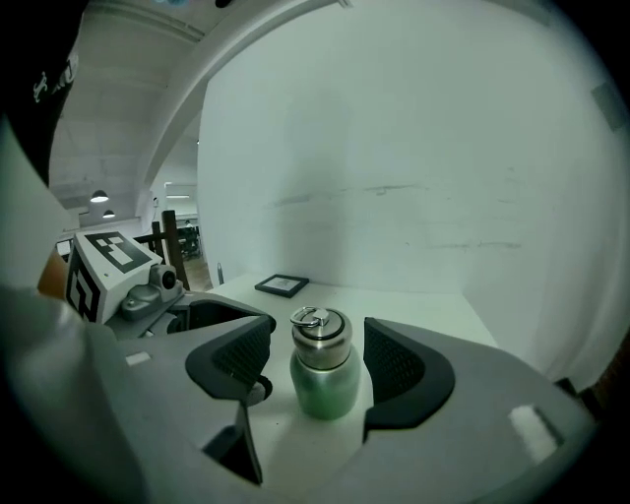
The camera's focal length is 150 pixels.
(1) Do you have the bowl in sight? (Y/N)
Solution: N
(2) If you stretched a string from the spot at pixel (372, 157) straight to the steel lid @ (321, 332), how long would it be? (in cm) Digits only. (Use "can't see it" if it's out of view.)
Solution: 40.1
(3) Need depth of the spot at pixel (346, 150) from the camera. (in cm) Digits only.
Solution: 35.9
